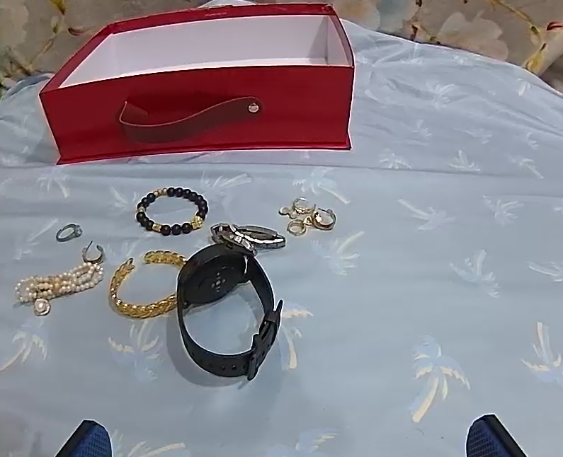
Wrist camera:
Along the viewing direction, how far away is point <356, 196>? 38.5 cm
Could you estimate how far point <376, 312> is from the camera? 27.6 cm
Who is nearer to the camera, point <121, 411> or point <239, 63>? point <121, 411>
